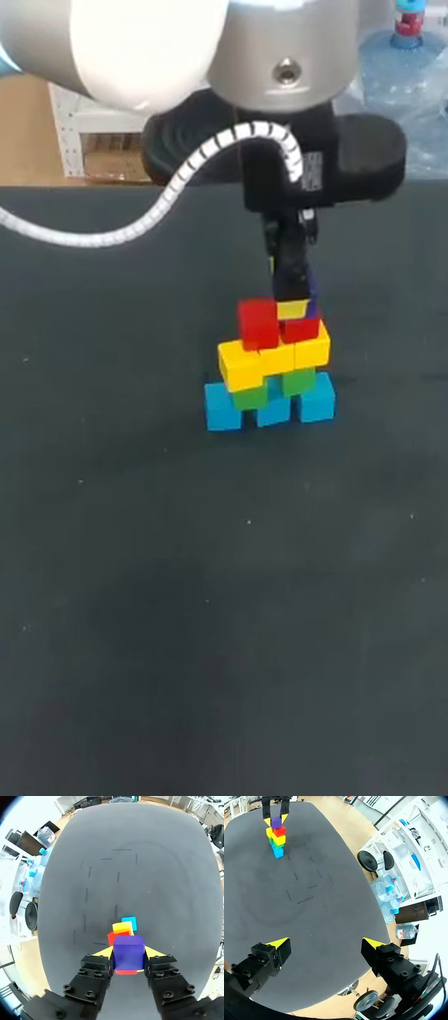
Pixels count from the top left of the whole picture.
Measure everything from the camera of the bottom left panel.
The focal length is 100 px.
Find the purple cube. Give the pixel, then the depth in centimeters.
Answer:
(128, 949), 9.3 centimeters

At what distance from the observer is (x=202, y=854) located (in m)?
0.201

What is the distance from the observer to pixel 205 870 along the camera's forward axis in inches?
7.79

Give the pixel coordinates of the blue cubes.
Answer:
[128,919]

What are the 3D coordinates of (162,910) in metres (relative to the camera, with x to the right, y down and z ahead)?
(0.126, 0.005, 0.223)

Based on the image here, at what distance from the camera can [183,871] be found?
21.7 cm

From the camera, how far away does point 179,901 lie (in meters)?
0.215

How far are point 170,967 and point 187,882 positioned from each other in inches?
10.14

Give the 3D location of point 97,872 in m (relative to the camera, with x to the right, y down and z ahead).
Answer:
(-0.044, -0.099, 0.262)

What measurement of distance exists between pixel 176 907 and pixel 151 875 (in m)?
0.109

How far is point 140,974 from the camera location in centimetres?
21.9

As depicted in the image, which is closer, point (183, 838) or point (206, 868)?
point (206, 868)

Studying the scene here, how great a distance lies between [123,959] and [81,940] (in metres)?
0.191

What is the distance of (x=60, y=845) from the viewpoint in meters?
0.308

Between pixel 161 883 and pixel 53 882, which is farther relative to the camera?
pixel 53 882

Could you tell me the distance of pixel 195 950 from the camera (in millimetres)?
191

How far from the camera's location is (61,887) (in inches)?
11.08

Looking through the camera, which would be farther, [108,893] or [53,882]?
[53,882]

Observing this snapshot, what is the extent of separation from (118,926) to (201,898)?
26.2cm
